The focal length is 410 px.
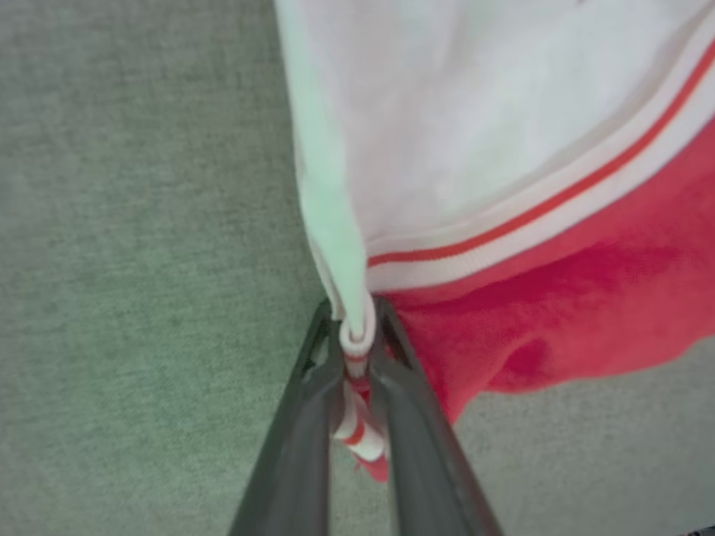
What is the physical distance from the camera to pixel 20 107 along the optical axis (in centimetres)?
7.9

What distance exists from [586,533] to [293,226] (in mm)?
197

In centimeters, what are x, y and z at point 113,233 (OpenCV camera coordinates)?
(-5.6, -0.8, 9.3)

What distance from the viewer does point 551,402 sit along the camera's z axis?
0.147m

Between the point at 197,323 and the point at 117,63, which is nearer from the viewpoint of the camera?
the point at 117,63

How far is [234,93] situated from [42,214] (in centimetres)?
5.1

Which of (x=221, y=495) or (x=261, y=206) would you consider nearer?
(x=261, y=206)

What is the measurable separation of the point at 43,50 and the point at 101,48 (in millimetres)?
11

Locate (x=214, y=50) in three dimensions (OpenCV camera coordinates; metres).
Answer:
(-0.029, -0.045, 0.080)

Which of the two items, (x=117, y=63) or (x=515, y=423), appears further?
(x=515, y=423)

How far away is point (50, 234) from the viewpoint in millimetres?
90

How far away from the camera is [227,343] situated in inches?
4.49

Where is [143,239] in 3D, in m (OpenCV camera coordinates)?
(-0.051, -0.007, 0.095)

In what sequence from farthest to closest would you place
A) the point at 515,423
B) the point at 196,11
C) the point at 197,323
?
the point at 515,423 → the point at 197,323 → the point at 196,11

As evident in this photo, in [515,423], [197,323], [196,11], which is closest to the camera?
[196,11]

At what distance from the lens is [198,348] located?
0.370ft

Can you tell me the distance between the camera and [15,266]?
0.090 m

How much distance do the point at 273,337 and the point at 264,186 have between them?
0.044m

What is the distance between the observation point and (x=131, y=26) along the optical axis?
0.076 meters

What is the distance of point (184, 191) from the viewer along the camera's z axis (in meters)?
0.092

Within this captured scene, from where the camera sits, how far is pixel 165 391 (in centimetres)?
11.6

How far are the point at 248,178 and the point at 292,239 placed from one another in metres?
0.019
